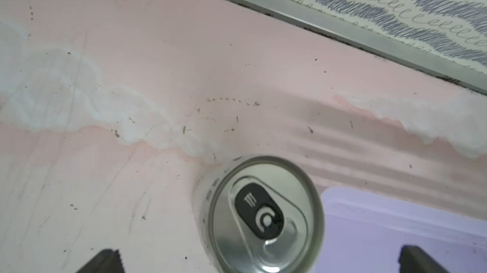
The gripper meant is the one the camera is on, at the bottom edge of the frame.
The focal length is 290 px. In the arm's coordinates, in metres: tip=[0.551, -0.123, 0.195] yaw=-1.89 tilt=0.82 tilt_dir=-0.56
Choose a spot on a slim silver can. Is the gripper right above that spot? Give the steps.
Slim silver can: at (257, 207)
Where the gripper would land: (241, 250)
Error right in the image ≈ 0.006 m
Error up in the image ≈ 0.016 m
Image right, in the arm's axes = (cos(yaw), sin(yaw)) = (cos(-1.89), sin(-1.89)) = (-0.314, -0.949)
Image up, in the arm's axes = (-sin(yaw), cos(yaw)) = (0.949, -0.314)
Move = error right · image right + error up · image up = 0.006 · (-0.314, -0.949) + 0.016 · (0.949, -0.314) = (0.013, -0.011) m
Target = tip + move = (0.551, -0.123) + (0.013, -0.011) = (0.564, -0.134) m
Length of the move = √(0.013² + (-0.011)²) = 0.017 m
Lined up (within 0.02 m)? 0.017 < 0.02, so yes
